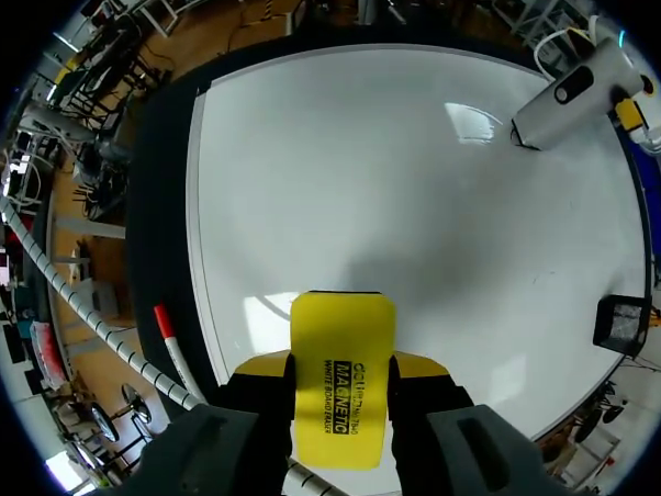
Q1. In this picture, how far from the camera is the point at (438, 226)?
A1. 18.4 cm.

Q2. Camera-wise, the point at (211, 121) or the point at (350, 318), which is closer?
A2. The point at (350, 318).

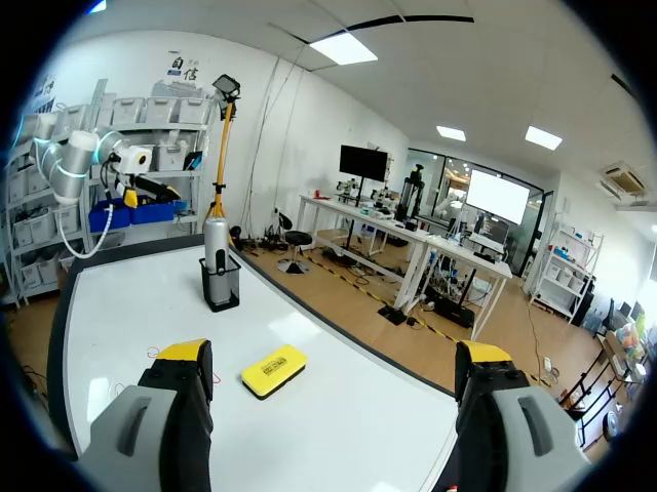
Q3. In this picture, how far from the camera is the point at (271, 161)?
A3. 262.0 cm.

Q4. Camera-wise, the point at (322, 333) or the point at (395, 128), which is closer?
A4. The point at (322, 333).

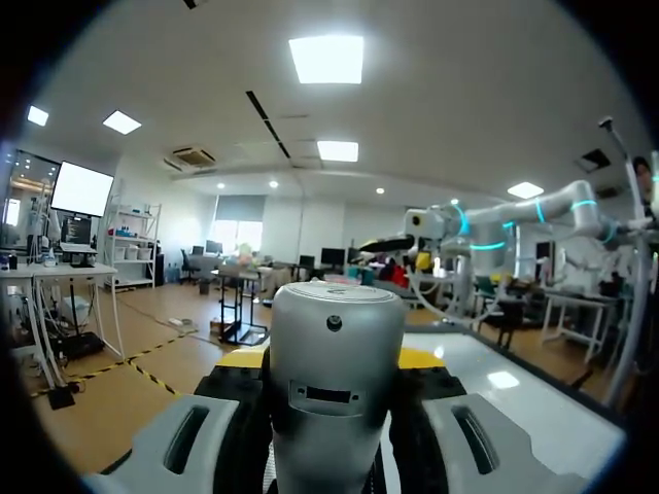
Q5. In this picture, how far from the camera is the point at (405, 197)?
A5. 467.6 cm.

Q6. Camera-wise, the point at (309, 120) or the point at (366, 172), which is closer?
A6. The point at (309, 120).

